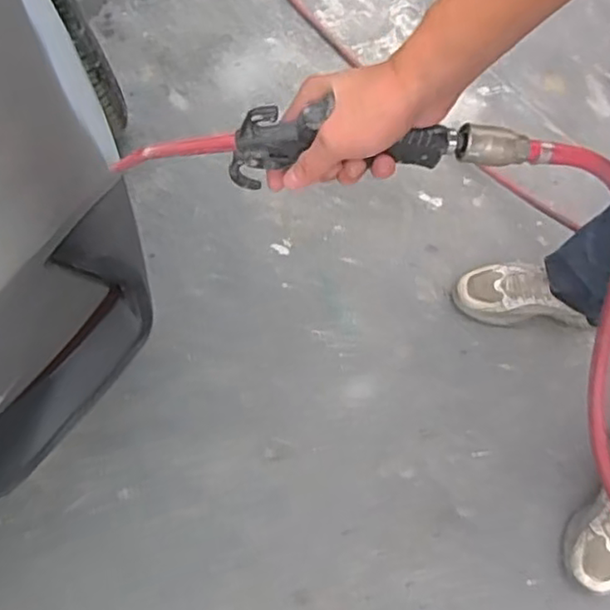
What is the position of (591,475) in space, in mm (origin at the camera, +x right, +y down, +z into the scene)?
(456, 272, 1028)

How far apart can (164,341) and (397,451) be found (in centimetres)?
45.4

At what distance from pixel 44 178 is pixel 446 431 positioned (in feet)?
2.706

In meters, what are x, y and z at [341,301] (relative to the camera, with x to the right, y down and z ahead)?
(0.066, -0.007, 1.175)

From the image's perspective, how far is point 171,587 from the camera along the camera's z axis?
40.24 inches

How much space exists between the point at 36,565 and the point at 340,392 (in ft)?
1.842

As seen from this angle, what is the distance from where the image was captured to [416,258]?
1197 millimetres

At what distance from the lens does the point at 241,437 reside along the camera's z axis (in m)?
1.083

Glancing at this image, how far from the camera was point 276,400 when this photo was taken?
1104mm

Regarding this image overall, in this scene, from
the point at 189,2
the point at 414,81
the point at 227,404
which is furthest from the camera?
the point at 189,2

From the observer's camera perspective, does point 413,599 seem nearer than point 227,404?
Yes

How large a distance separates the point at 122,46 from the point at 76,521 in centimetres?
96.1

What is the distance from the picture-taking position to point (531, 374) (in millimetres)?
1093

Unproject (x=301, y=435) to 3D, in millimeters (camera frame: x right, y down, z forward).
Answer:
(-6, 220, 1083)

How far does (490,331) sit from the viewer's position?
113.0 centimetres

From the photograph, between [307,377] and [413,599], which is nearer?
[413,599]

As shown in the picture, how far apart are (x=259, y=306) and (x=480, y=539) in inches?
21.26

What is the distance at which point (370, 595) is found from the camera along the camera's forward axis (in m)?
1.002

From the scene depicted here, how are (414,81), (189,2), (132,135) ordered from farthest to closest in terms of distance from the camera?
(189,2)
(132,135)
(414,81)

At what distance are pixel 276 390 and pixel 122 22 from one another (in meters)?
0.891

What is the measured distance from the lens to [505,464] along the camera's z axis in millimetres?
1053

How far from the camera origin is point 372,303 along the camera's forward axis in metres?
1.171

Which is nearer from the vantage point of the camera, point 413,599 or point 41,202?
point 41,202
